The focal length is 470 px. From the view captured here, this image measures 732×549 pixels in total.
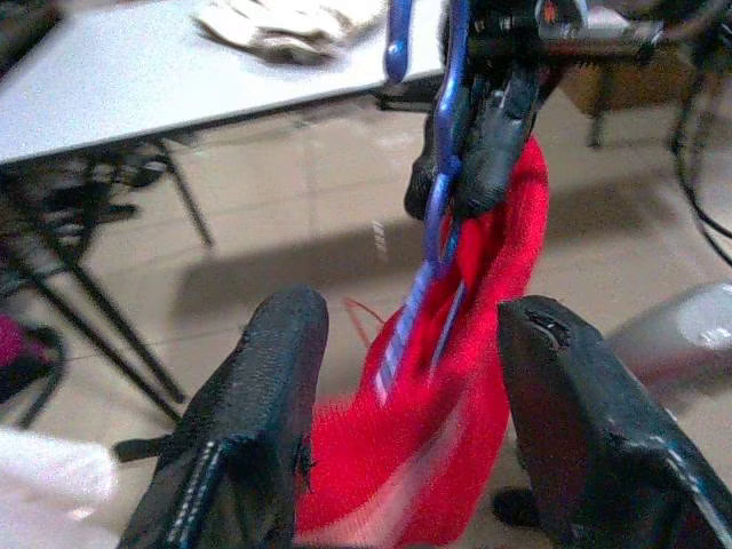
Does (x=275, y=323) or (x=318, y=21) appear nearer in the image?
(x=275, y=323)

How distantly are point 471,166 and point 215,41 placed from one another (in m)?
0.786

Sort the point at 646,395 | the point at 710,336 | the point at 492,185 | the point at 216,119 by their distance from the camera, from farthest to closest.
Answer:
the point at 216,119 > the point at 710,336 > the point at 492,185 > the point at 646,395

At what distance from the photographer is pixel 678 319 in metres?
0.409

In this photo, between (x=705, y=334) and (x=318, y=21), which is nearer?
(x=705, y=334)

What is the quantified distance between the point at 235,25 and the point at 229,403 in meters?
0.846

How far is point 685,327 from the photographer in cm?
40.7

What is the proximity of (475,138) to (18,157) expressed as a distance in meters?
0.679

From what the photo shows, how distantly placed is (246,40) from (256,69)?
0.288 ft

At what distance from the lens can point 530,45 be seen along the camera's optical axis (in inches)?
6.93

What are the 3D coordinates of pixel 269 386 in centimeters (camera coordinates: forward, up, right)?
(6.5, -1.5, -1.4)

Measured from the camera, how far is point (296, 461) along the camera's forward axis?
0.069m

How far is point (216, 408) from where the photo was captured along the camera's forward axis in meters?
0.061

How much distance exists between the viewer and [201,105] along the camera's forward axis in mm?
625

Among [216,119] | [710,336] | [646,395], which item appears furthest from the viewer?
[216,119]

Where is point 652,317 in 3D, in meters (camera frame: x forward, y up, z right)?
(0.437, -0.039, 0.272)

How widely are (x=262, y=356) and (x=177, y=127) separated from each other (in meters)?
0.614

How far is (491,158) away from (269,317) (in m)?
0.104

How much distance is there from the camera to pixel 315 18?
2.143 ft

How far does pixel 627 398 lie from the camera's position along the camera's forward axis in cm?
6.3

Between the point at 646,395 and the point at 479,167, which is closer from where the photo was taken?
the point at 646,395

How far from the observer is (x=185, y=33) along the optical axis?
0.828 meters

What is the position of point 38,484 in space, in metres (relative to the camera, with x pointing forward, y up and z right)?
(0.428, -0.193, -0.307)
